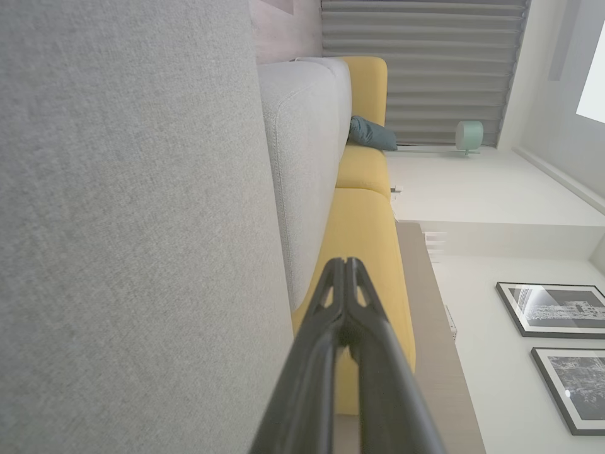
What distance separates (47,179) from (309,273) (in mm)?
768

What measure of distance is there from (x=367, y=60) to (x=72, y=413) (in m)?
2.884

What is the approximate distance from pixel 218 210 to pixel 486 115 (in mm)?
3946

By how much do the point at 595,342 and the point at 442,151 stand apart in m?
2.580

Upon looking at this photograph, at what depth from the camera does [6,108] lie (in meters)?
0.118

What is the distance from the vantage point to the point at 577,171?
2371mm

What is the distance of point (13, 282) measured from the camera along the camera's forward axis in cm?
12.2

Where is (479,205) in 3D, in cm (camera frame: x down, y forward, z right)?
(-16.8, 217.3, 132.4)

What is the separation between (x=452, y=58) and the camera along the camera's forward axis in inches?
122.71

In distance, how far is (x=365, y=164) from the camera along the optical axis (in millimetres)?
2076

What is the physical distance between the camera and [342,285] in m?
0.088

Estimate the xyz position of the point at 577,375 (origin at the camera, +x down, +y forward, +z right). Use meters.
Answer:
(0.669, 1.178, 1.232)

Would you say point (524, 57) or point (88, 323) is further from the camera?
point (524, 57)

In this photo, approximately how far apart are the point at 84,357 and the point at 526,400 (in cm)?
158.9

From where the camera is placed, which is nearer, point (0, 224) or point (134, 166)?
point (0, 224)

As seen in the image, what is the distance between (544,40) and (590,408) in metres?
3.414

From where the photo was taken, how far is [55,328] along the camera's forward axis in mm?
137

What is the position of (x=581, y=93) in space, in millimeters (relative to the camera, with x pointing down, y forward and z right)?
(-1183, 2368, 2414)

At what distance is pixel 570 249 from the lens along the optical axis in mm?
1909

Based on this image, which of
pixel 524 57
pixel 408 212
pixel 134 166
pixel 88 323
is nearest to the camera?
pixel 88 323

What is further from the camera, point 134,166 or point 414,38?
point 414,38

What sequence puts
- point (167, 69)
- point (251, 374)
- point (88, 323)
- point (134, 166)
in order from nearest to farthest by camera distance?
point (88, 323), point (134, 166), point (167, 69), point (251, 374)

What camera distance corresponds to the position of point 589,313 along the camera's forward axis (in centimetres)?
148.3
